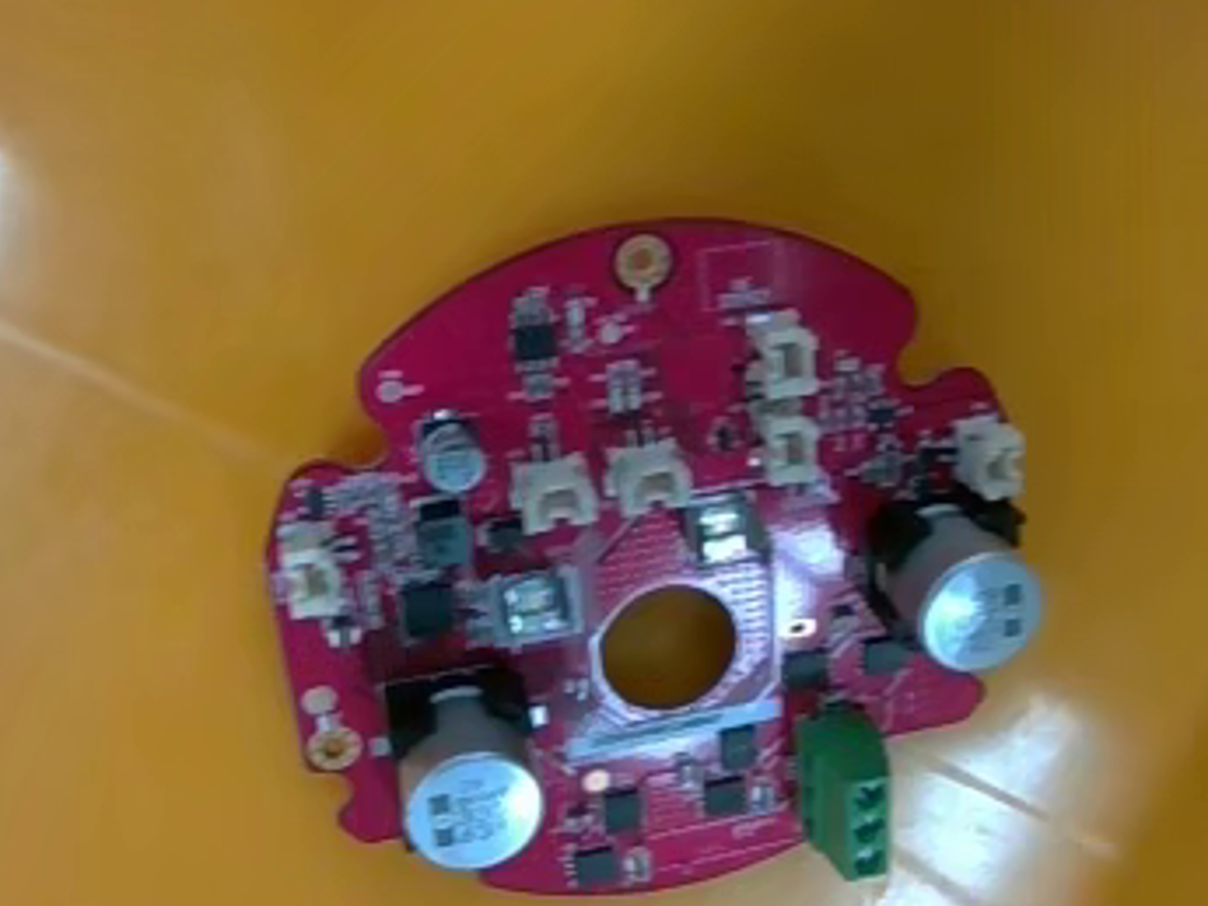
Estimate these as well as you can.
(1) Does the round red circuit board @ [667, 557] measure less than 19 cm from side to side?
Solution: Yes.
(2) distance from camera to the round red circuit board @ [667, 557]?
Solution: About 16.6 cm from the camera.
